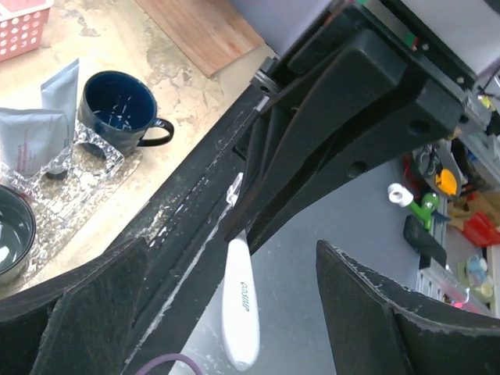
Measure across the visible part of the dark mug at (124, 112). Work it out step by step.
Actual span ≈ 12.2 cm
Endpoints: (86, 83), (165, 143)
Span in pixels = √((165 − 86)² + (143 − 83)²) = 99 px
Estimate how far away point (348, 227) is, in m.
0.675
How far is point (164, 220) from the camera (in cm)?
47.8
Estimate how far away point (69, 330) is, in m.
0.081
